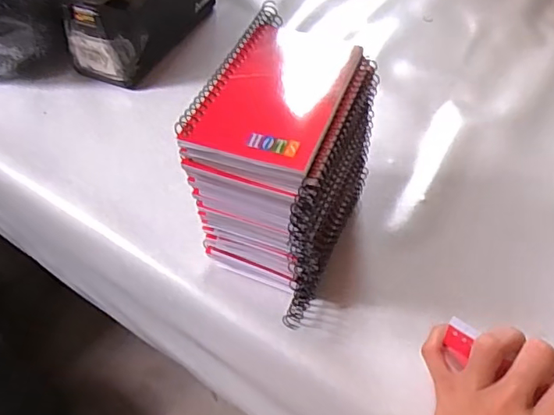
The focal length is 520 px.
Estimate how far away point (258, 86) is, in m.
0.342
